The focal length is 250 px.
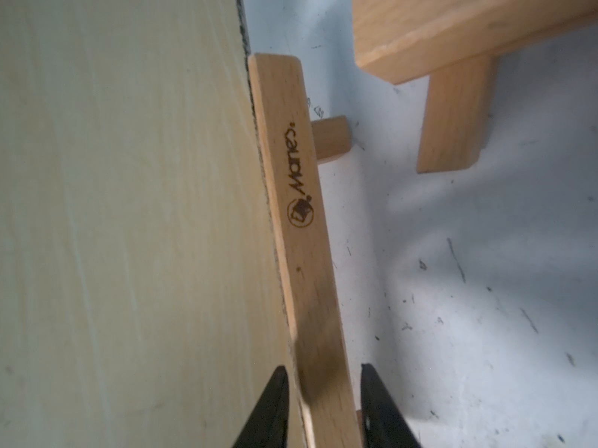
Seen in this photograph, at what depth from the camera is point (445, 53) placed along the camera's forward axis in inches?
2.84

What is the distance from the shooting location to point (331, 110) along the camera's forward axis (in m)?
0.149

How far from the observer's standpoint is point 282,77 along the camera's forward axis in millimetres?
101

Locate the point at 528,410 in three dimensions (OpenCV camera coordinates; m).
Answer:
(0.089, 0.067, 0.088)

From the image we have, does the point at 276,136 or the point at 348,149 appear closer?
the point at 276,136

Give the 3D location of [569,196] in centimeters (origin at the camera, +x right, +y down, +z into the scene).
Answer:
(9.0, -0.9, 7.7)

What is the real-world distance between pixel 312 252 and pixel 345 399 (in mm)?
55

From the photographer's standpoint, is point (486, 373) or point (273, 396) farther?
point (486, 373)

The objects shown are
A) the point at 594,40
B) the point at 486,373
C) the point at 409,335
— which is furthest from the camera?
the point at 409,335

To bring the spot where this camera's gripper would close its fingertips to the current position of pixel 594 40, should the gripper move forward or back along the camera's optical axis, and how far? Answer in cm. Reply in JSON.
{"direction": "back", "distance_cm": 2.2}

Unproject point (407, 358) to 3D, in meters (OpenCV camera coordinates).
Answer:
(0.056, 0.065, 0.124)

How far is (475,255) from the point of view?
3.88 inches

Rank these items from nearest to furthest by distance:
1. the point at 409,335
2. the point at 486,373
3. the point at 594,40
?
1. the point at 594,40
2. the point at 486,373
3. the point at 409,335

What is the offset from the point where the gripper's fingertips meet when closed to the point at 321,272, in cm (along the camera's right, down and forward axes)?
(0.1, -3.6, 0.4)

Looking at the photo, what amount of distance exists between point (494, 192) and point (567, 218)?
23 mm

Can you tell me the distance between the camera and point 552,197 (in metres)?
0.080

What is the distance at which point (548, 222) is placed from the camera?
0.267 feet

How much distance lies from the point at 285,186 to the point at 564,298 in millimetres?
105

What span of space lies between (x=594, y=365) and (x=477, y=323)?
34 mm

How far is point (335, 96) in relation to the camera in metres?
0.146

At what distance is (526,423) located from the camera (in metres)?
0.089

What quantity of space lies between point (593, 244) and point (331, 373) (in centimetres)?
9.7

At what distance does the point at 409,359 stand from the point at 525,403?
1.84 inches

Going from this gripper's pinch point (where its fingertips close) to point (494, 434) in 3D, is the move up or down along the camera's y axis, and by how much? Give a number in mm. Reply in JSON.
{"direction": "down", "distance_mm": 29}

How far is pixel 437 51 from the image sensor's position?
0.233ft

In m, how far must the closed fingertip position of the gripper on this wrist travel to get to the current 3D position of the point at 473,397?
0.071
